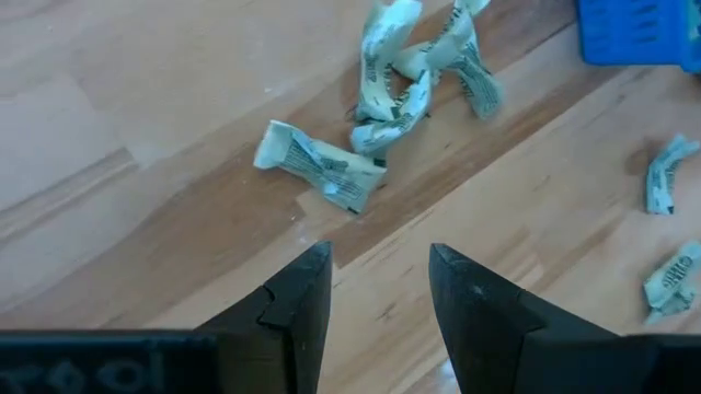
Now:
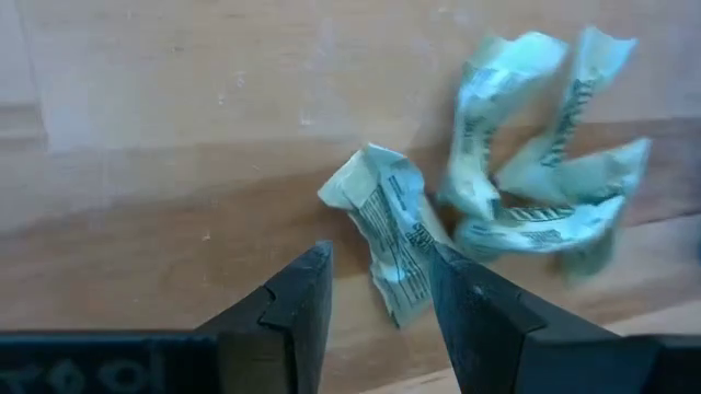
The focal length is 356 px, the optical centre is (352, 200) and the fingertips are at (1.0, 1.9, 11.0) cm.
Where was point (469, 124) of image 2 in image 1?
[370, 60]
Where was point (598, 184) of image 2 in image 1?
[454, 54]
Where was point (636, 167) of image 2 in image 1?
[471, 31]
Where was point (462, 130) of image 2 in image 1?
[366, 65]
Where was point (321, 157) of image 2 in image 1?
[277, 115]
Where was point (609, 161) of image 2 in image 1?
[454, 37]
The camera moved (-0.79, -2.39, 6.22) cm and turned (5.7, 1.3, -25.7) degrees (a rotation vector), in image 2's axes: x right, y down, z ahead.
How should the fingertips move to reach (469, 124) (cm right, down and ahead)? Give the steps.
Same point in image 1: (370, 60)
Lens distortion: small
Corrected for the turn = (370, 60) rotated by (-5.7, -1.3, 25.7) degrees = (411, 118)
Shift in x = 411 - 469 = -58 px
Pixels from centre = 411 - 352 = 59 px
Depth = (focal length · move right - pixels from centre · move ahead) / shift = (356 · (-0.79) - 59 · 6.22) / (-58) = (-281.24 - 366.98) / (-58) = -648.22 / (-58) = 11.2 cm
Right of the camera = (x - centre x) · depth / focal length = (469 - 352) · 11.2 / 356 = 3.7 cm
Down from the camera = (y - centre y) · depth / focal length = (124 - 200) · 11.2 / 356 = -2.4 cm
Offset = (right, down, depth) - fingertips = (3.7, -2.4, 11.2) - (1.0, 1.9, 11.0) = (2.7, -4.3, 0.2) cm
Would the fingertips close on that exact spot? no
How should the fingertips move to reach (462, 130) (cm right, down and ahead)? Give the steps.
Same point in image 1: (366, 65)
Lens distortion: small
Corrected for the turn = (366, 65) rotated by (-5.7, -1.3, 25.7) degrees = (406, 120)
Shift in x = 406 - 462 = -56 px
Pixels from centre = 406 - 352 = 54 px
Depth = (focal length · move right - pixels from centre · move ahead) / shift = (356 · (-0.79) - 54 · 6.22) / (-56) = (-281.24 - 335.88) / (-56) = -617.12 / (-56) = 11.0 cm
Right of the camera = (x - centre x) · depth / focal length = (462 - 352) · 11.0 / 356 = 3.4 cm
Down from the camera = (y - centre y) · depth / focal length = (130 - 200) · 11.0 / 356 = -2.2 cm
Offset = (right, down, depth) - fingertips = (3.4, -2.2, 11.0) - (1.0, 1.9, 11.0) = (2.4, -4.1, 0.0) cm
Would the fingertips close on that exact spot? no
